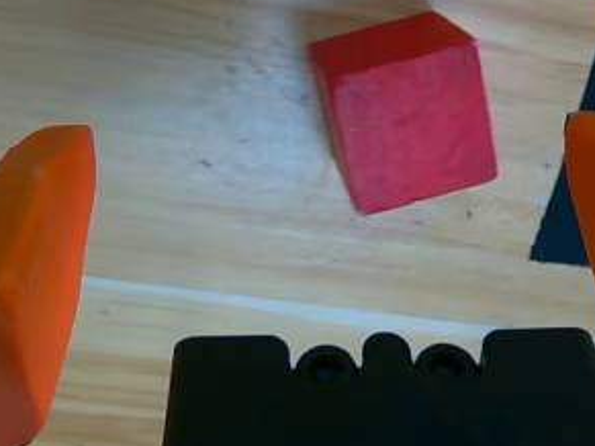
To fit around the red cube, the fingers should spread four centimetres.
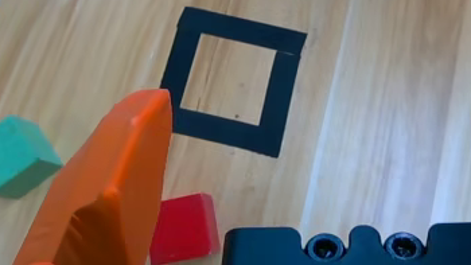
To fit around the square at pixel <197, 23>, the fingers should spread ten centimetres.
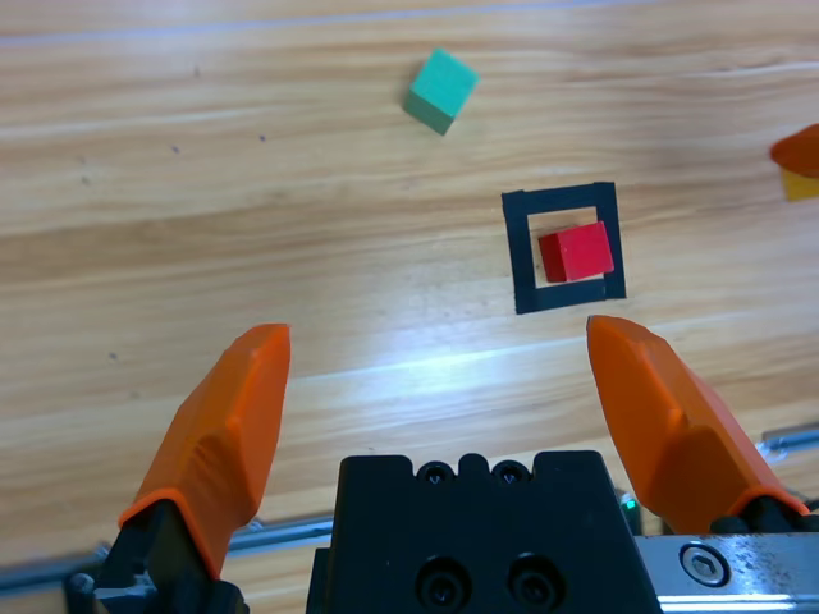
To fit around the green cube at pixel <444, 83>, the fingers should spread four centimetres.
